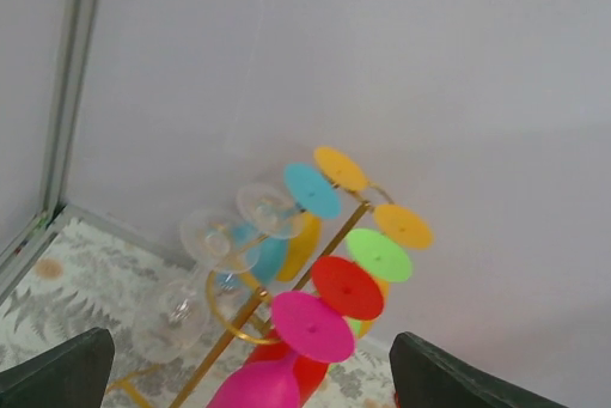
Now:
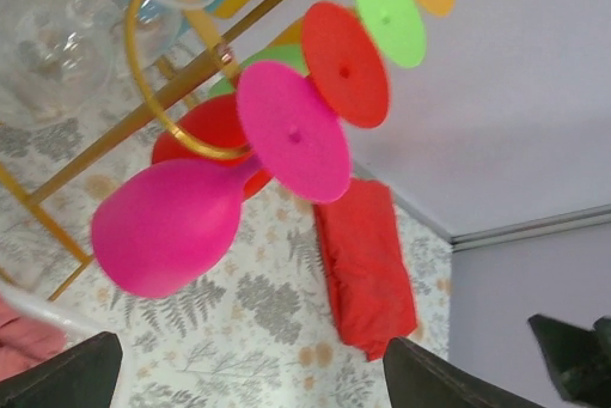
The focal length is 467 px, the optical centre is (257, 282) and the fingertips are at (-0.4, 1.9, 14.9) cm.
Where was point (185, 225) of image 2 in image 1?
[260, 405]
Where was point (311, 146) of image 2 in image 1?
[324, 333]
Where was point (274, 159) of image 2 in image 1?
[298, 342]
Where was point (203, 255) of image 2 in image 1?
out of view
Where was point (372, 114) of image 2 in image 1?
[370, 311]
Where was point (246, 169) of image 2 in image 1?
[290, 357]
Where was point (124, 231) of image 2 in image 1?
out of view
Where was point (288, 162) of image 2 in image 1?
[308, 343]
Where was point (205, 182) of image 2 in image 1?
[266, 373]
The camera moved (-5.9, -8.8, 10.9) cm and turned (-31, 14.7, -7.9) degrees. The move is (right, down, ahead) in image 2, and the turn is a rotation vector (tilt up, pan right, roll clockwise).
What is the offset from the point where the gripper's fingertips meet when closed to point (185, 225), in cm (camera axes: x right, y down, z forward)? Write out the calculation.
Match in image 1: (260, 405)
Lens distortion: small
With the camera's turn undone = (260, 405) rotated by (31, -14.7, 7.9) degrees = (135, 135)
Shift in y = 135 − 225 = -90 px
Pixels from centre = 135 − 282 = -147 px
Depth = (focal length × move down − pixels from centre × move ahead) / shift = (467 × (-8.8) − (-147) × 10.9) / (-90) = (-4109.6 − (-1602.3)) / (-90) = -2507.3 / (-90) = 27.9 cm
Right of the camera = (x − centre x) × depth / focal length = (185 − 257) × 27.9 / 467 = -4.3 cm
Down from the camera = (y − centre y) × depth / focal length = (225 − 282) × 27.9 / 467 = -3.4 cm
Offset = (right, down, depth) − fingertips = (-4.3, -3.4, 27.9) − (-0.4, 1.9, 14.9) = (-3.9, -5.3, 13.0) cm
Between the fingers? no
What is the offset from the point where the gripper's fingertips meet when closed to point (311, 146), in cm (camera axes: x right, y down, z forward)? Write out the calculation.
Match in image 1: (324, 333)
Lens distortion: small
With the camera's turn undone = (324, 333) rotated by (31, -14.7, 7.9) degrees = (212, 67)
Shift in x = 212 − 311 = -99 px
Pixels from centre = 212 − 257 = -45 px
Depth = (focal length × move right − pixels from centre × move ahead) / shift = (467 × (-5.9) − (-45) × 10.9) / (-99) = (-2755.3 − (-490.5)) / (-99) = -2264.8 / (-99) = 22.9 cm
Right of the camera = (x − centre x) × depth / focal length = (311 − 257) × 22.9 / 467 = 2.6 cm
Down from the camera = (y − centre y) × depth / focal length = (146 − 282) × 22.9 / 467 = -6.7 cm
Offset = (right, down, depth) − fingertips = (2.6, -6.7, 22.9) − (-0.4, 1.9, 14.9) = (3.0, -8.6, 8.0) cm
Between the fingers? no
